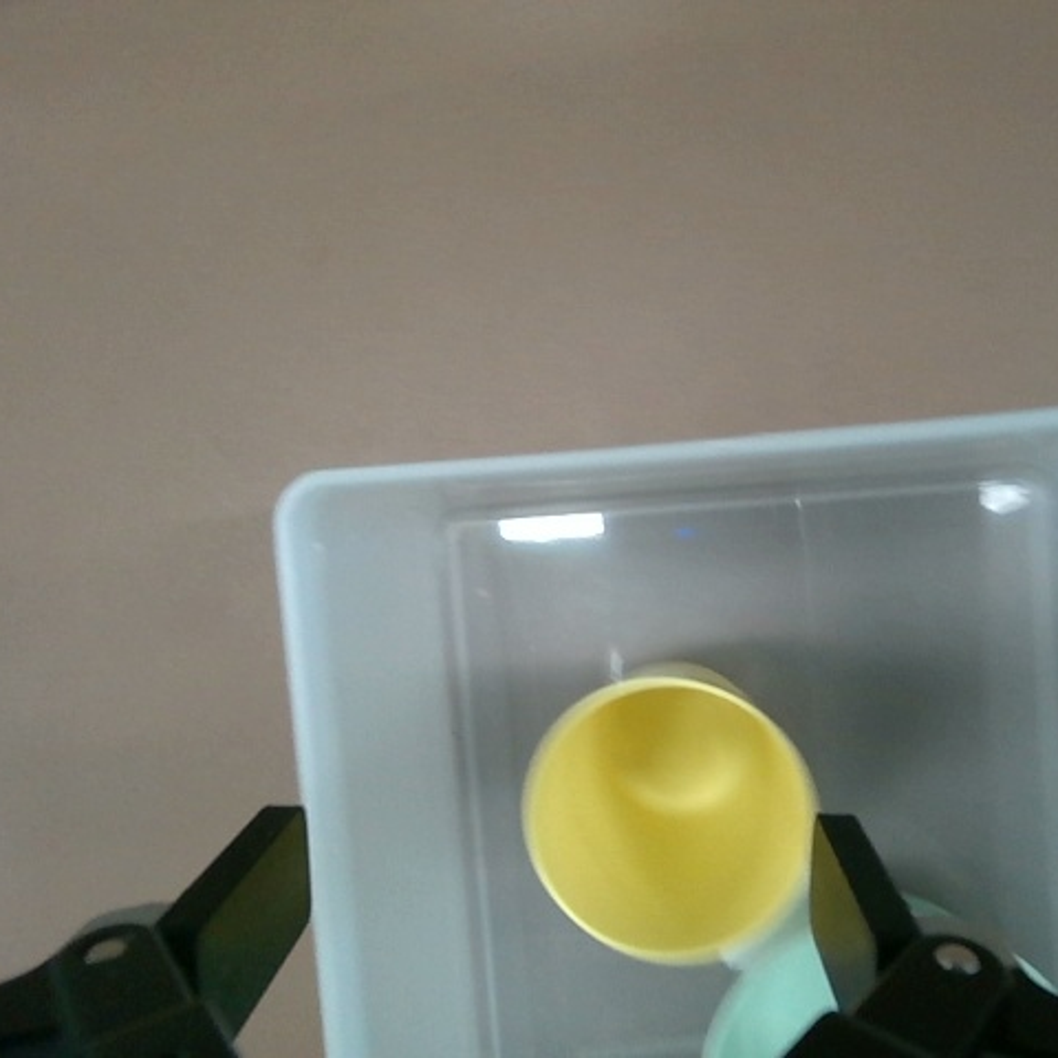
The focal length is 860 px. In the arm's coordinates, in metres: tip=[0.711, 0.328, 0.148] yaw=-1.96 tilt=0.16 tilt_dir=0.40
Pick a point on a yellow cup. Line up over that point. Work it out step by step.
Yellow cup: pixel (666, 794)
Where the gripper would land: (634, 723)
Error right in the image: about 0.011 m
Error up in the image: about -0.026 m
Image right, in the arm's axes = (cos(yaw), sin(yaw)) = (cos(-1.96), sin(-1.96)) = (-0.379, -0.925)
Image up, in the arm's axes = (-sin(yaw), cos(yaw)) = (0.925, -0.379)
Move = error right * image right + error up * image up = 0.011 * (-0.379, -0.925) + (-0.026) * (0.925, -0.379) = (-0.028, 0.000) m
Target = tip + move = (0.711, 0.328) + (-0.028, 0.000) = (0.683, 0.328) m
Distance to move = sqrt((-0.028)^2 + 0.000^2) = 0.028 m
Lined up before moving (within 0.02 m)? 0.028 >= 0.02, so no
